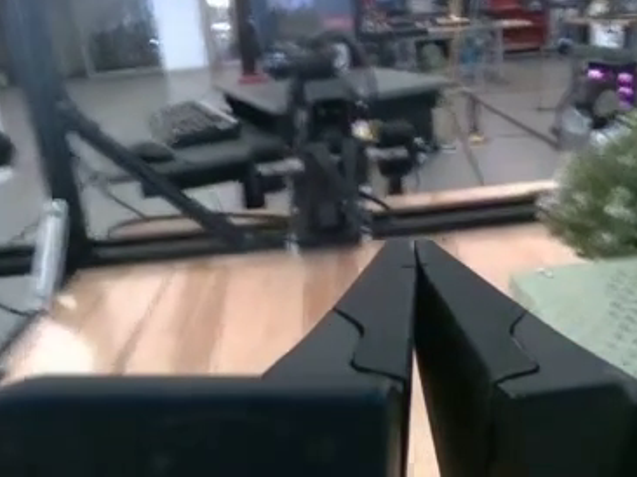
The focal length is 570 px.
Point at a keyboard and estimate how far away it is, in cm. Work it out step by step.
Location: (190, 122)
Edges: (152, 128), (233, 118)
Span in the image = √((233 - 152)² + (128 - 118)²) = 82 px
Physical span ≈ 17.9 cm
Distance from the camera = focal length × physical span / span in the image = 570 × 17.9 / 82 = 124.4 cm
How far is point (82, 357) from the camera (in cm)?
57.7
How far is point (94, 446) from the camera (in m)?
0.034
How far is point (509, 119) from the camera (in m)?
4.415
